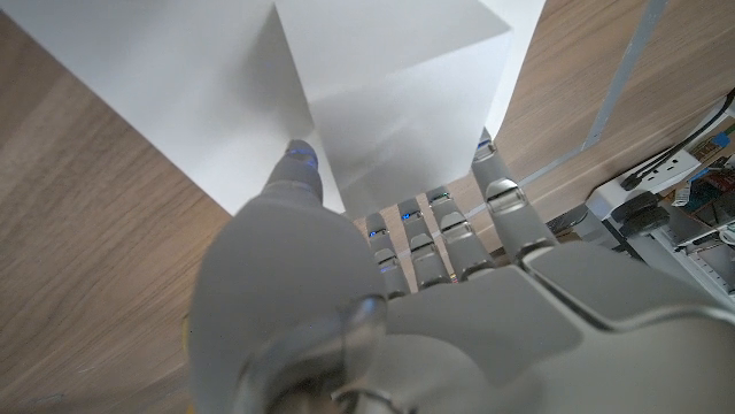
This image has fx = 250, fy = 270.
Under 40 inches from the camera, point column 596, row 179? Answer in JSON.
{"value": true}

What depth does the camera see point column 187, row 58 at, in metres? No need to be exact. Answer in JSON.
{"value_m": 0.11}

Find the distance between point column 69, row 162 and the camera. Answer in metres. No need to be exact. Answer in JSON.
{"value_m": 0.13}

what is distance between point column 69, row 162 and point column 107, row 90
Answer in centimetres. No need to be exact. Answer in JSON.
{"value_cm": 5}

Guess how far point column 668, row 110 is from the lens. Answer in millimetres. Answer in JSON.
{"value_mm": 335}

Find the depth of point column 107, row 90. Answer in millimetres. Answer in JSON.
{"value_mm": 108}

